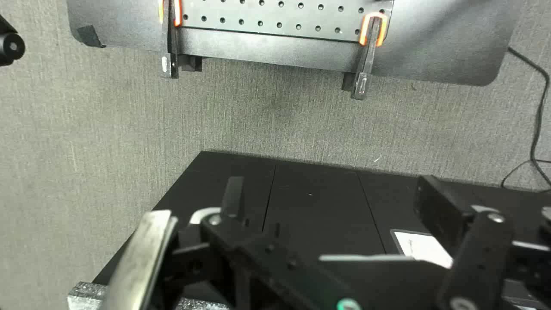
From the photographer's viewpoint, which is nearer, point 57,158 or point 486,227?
point 486,227

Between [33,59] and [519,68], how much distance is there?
1938 millimetres

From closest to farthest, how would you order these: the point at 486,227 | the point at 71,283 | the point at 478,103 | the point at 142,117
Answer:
the point at 486,227 < the point at 478,103 < the point at 142,117 < the point at 71,283

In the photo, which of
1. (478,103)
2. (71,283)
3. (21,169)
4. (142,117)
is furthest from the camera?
(71,283)

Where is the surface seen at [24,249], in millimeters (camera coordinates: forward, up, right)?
(1751, -524, -1387)

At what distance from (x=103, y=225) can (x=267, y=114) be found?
105.5 cm

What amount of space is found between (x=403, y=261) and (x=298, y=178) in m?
1.096

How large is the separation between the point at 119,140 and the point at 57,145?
30.7cm

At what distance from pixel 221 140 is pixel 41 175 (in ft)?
3.058

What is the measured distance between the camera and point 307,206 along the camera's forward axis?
99.1 cm

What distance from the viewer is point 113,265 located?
67.9 cm

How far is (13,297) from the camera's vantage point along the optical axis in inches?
74.93

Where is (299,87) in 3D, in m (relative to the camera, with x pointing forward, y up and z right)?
(1.276, 0.276, 0.098)

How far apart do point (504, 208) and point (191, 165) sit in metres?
1.119

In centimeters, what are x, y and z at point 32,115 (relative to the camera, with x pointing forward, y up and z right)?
(143.5, 18.3, -110.4)

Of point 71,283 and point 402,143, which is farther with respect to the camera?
point 71,283

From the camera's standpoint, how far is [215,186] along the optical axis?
3.489 ft

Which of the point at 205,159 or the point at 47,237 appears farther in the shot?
the point at 47,237

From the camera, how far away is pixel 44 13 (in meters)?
1.272

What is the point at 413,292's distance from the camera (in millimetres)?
83

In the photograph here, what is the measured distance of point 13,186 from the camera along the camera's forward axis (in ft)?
5.220

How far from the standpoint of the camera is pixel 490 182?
1.309m

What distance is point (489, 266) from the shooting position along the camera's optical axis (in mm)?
84
